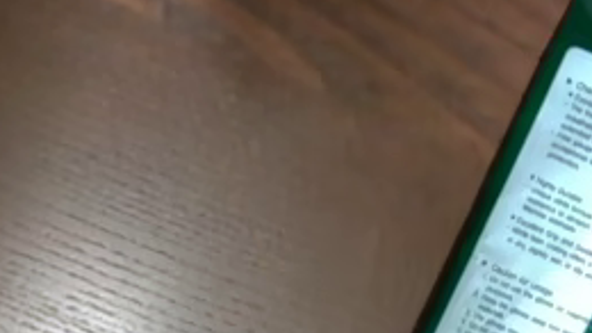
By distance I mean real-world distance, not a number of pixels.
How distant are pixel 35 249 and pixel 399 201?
12.5 centimetres

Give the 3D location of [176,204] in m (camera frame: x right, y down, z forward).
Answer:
(-0.040, 0.013, 0.253)

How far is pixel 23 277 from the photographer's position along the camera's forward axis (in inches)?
9.93

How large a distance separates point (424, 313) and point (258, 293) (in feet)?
0.198

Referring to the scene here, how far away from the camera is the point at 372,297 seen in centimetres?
26.2

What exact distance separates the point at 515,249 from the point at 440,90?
0.201 ft

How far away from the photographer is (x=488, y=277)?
254 millimetres

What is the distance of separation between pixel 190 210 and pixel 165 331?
4.3cm

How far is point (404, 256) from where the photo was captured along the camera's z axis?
0.261 m

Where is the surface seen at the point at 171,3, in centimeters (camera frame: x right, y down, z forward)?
(-4.0, -5.3, 24.7)

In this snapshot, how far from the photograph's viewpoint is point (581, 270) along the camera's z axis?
0.833 ft

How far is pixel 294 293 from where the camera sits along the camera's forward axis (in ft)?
0.851

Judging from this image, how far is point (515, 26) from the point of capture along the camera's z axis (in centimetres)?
25.6

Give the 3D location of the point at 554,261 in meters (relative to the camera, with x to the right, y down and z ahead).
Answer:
(0.090, 0.033, 0.254)

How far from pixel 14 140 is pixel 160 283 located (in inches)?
2.66

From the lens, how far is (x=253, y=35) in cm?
24.9

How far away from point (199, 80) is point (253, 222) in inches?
2.02

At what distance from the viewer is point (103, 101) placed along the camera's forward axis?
24.8 centimetres
